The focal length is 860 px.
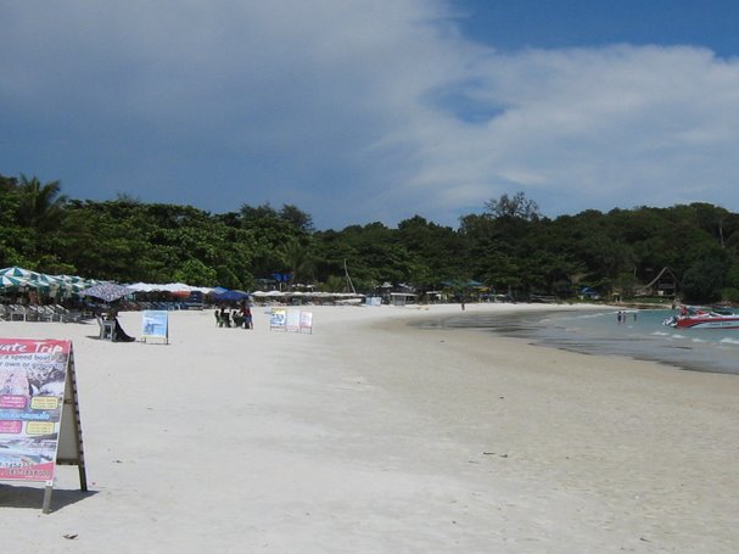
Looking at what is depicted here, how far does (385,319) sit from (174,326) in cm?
2968

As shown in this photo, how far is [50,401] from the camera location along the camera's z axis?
655 cm

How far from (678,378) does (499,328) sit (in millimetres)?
34137

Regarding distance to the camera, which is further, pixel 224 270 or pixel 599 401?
pixel 224 270

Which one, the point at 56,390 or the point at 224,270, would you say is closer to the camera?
the point at 56,390

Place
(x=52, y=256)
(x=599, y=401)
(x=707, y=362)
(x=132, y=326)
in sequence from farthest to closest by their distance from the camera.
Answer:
(x=52, y=256)
(x=132, y=326)
(x=707, y=362)
(x=599, y=401)

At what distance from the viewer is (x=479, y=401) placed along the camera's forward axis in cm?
1547

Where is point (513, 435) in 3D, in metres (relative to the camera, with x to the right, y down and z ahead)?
(1.97, 2.17, 11.57)

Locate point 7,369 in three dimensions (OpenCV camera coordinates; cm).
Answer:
(-280, 72, 667)

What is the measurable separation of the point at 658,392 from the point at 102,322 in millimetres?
17410

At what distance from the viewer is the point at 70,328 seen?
34126 millimetres

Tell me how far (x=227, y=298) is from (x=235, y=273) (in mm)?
19685

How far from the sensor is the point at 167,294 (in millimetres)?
63298

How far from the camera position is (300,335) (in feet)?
119

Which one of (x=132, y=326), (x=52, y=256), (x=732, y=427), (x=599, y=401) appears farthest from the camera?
(x=52, y=256)

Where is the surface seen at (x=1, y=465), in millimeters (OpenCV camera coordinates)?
(-2763, 1423, 6424)

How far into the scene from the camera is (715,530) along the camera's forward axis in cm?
691

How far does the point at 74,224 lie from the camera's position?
5961 cm

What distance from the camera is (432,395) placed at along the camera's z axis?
16.2 metres

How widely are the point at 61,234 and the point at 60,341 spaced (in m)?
53.3

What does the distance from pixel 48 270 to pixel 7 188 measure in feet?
96.2

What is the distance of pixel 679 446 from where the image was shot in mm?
11071

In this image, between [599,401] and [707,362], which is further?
[707,362]
